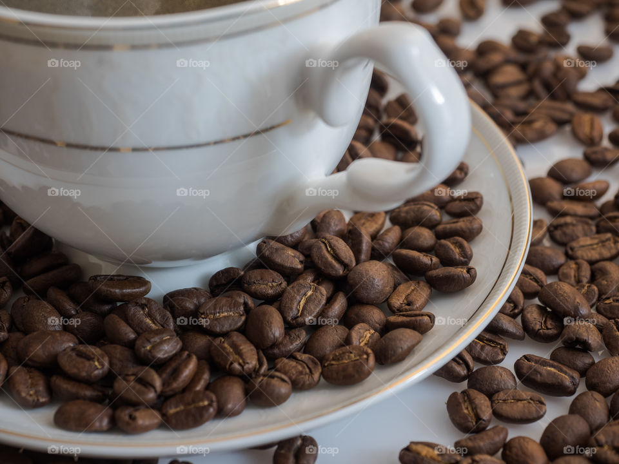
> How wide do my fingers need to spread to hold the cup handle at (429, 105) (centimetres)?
Best guess: 2.8 centimetres.
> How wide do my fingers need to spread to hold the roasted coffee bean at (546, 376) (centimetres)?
Best guess: 0.6 centimetres.
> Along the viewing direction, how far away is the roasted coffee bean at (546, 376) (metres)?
Maybe 0.200 metres.
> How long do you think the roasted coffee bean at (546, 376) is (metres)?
I'd say 0.013 metres.
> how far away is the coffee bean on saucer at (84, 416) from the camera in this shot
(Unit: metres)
Depth: 0.178 metres.
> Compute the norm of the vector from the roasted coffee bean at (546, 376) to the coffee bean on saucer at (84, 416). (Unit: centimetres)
Approximately 8.7 centimetres.
